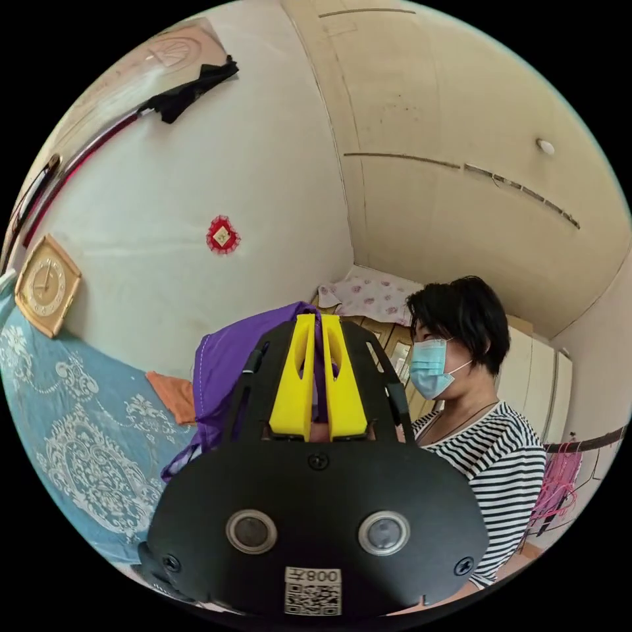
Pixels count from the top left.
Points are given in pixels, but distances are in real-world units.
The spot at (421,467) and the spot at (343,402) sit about 1.5 inches from each other.
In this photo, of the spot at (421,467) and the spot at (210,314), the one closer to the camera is the spot at (421,467).
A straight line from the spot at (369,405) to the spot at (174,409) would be 48.6 inches long.
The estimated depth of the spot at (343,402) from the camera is 2.8 inches.
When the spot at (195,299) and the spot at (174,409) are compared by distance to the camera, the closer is the spot at (174,409).
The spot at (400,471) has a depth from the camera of 1.7 inches.
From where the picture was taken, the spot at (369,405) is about 2.7 inches away.
